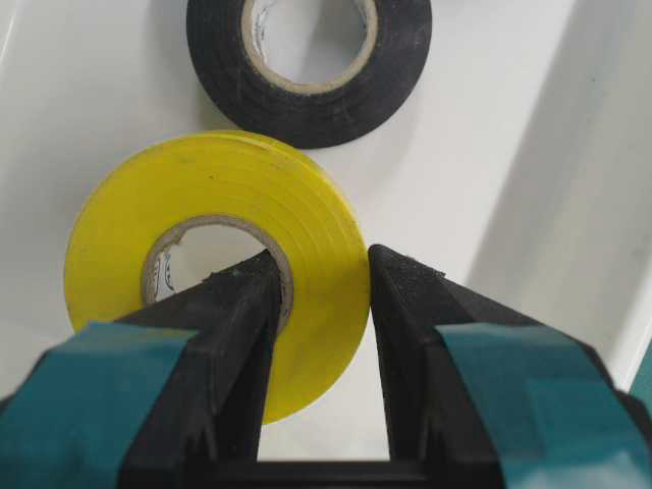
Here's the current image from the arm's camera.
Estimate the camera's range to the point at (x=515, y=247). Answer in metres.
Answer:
0.20
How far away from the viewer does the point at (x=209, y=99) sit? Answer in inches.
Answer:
8
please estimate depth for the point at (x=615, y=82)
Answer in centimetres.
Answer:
19
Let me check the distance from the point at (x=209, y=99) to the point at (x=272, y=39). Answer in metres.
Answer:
0.03
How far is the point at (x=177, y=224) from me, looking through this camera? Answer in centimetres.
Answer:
13
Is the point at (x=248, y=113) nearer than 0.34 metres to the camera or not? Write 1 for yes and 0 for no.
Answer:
1
